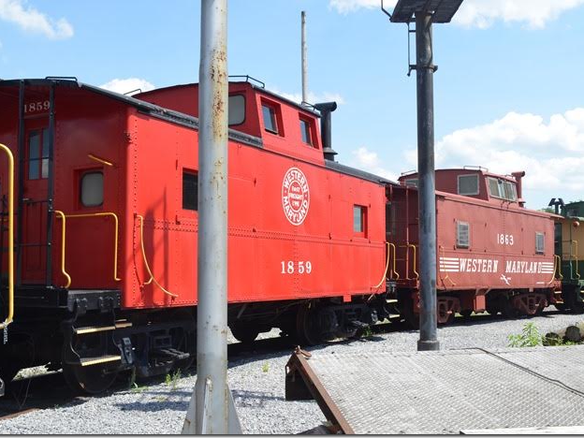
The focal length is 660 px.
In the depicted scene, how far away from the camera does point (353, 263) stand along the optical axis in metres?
12.3

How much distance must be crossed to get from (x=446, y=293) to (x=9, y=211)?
12.7 m

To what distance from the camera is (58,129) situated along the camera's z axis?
8173mm

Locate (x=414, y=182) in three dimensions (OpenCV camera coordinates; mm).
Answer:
(3322, -980, 17966)

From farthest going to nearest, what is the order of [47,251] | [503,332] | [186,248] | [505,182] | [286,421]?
[505,182], [503,332], [186,248], [47,251], [286,421]

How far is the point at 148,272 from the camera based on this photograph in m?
7.77

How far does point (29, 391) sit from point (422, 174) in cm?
596

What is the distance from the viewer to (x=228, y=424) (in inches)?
182

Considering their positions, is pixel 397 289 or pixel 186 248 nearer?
pixel 186 248

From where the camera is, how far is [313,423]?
5.89m

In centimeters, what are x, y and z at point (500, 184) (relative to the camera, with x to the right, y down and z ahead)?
(597, -98, 1892)

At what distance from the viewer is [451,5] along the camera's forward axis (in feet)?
30.2

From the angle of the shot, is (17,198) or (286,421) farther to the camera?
(17,198)

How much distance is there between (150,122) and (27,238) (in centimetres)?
204

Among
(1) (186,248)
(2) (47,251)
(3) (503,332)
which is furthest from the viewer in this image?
(3) (503,332)

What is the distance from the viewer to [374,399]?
4571 mm

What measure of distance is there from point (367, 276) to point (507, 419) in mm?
8537

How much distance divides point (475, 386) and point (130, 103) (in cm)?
493

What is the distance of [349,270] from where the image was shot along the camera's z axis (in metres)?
12.2

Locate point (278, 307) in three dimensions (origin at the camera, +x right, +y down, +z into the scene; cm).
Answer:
(-23, 149, 1111)

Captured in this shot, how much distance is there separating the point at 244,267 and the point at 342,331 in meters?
4.02

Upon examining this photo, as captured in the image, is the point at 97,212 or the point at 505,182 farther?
the point at 505,182

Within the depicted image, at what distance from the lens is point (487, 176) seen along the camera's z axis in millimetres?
18126
